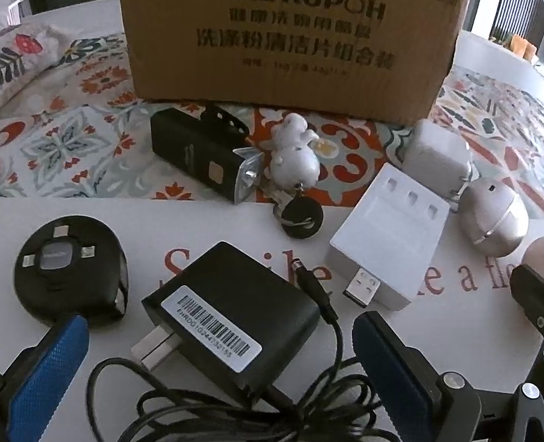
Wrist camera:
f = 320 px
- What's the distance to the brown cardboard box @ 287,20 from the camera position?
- The brown cardboard box @ 287,20 sits about 6.6 inches away.
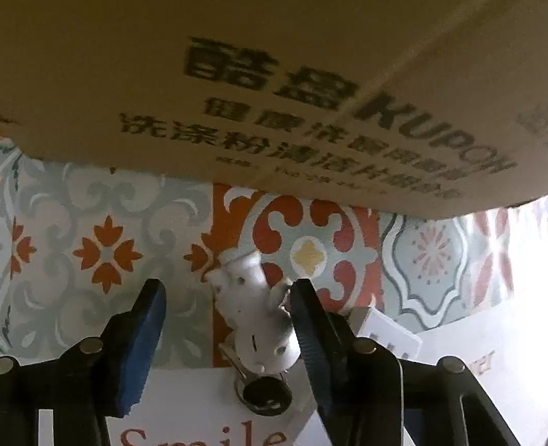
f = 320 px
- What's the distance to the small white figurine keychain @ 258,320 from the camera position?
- The small white figurine keychain @ 258,320 sits about 4.6 inches away.
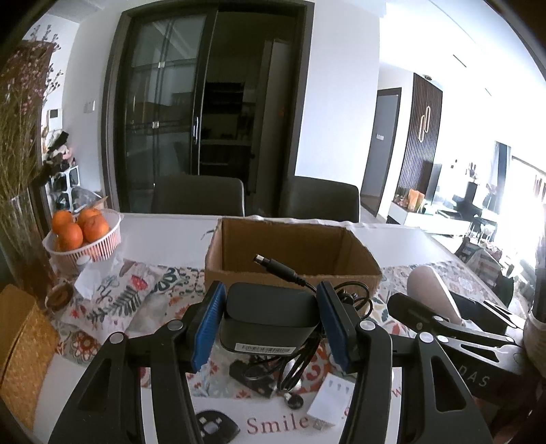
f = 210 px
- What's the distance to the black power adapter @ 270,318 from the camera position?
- The black power adapter @ 270,318 sits about 3.7 inches away.
